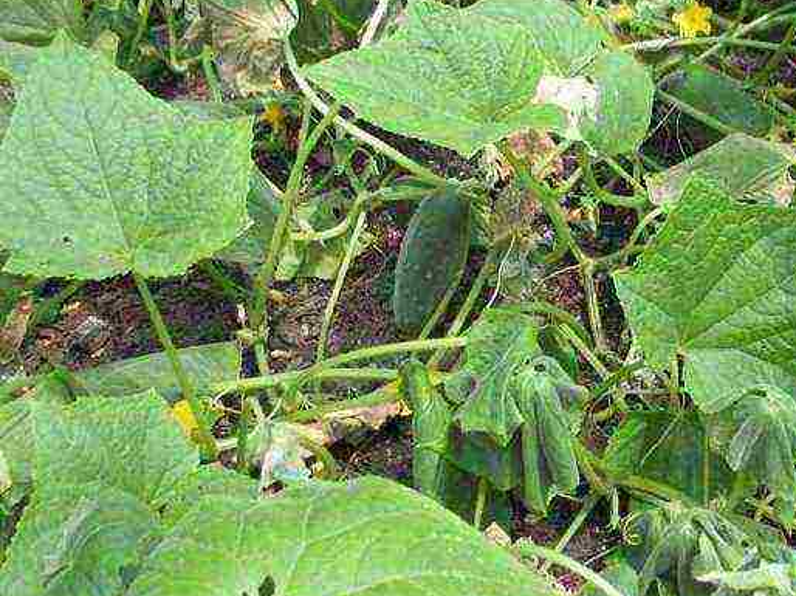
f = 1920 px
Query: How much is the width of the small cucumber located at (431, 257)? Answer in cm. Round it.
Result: My estimate is 4 cm.
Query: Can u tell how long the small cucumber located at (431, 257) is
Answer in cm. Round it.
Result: Estimated 9 cm.
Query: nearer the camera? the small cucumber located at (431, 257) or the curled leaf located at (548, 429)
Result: It looks like the curled leaf is nearer.
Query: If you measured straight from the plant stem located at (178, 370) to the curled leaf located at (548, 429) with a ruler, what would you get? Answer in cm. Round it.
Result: Roughly 20 cm.
